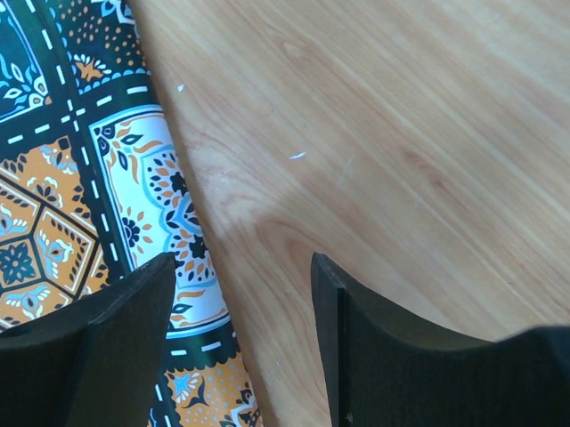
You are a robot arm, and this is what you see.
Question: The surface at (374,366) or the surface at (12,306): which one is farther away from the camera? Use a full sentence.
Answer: Checking the surface at (374,366) against the surface at (12,306), the farther from the camera turns out to be the surface at (12,306).

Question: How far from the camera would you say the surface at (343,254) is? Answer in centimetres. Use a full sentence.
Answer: In this image, the depth of the surface at (343,254) is roughly 17.9 centimetres.

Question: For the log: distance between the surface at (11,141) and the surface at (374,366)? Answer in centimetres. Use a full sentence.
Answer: The actual distance between the surface at (11,141) and the surface at (374,366) is close to 19.3 centimetres.

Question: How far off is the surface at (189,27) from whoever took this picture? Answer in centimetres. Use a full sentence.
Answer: Seen from the camera, the surface at (189,27) lies at a depth of 17.2 centimetres.

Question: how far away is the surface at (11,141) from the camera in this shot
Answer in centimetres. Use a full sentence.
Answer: The distance between the camera and the surface at (11,141) comes out to 17.5 centimetres.

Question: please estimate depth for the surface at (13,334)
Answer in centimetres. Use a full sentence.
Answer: The picture puts the surface at (13,334) at a depth of 6.9 centimetres.

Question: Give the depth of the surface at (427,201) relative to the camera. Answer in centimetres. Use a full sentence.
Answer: From where the picture was taken, the surface at (427,201) is about 17.4 centimetres away.

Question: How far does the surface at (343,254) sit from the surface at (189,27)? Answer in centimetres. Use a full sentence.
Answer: Going straight from the surface at (189,27) to the surface at (343,254) covers 12.7 centimetres.

